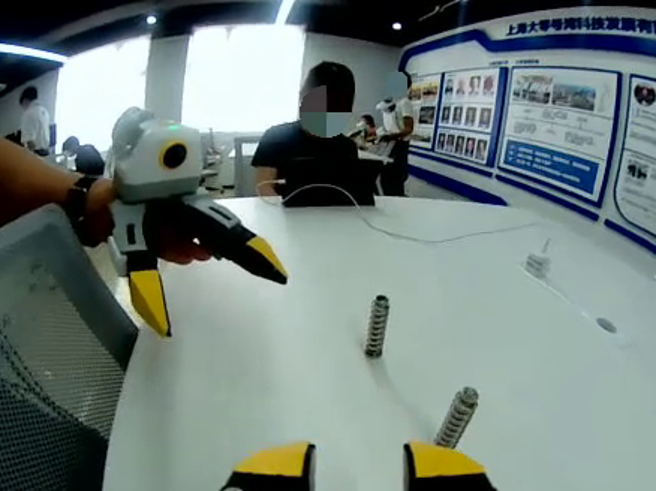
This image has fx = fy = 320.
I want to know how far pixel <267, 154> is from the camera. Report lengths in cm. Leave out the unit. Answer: 109.1
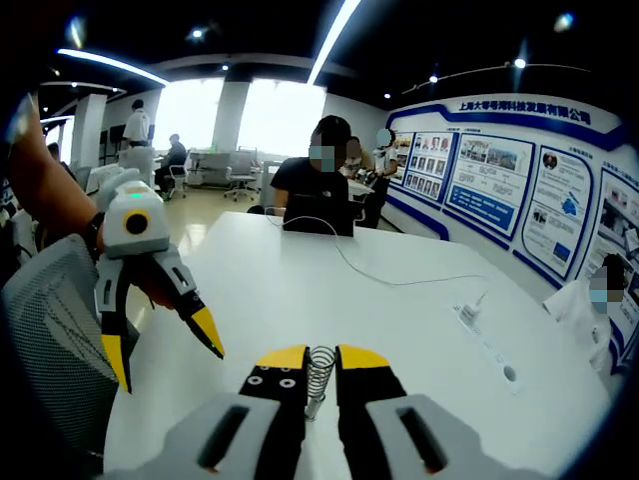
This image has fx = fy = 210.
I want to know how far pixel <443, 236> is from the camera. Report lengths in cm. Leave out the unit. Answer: 253.0
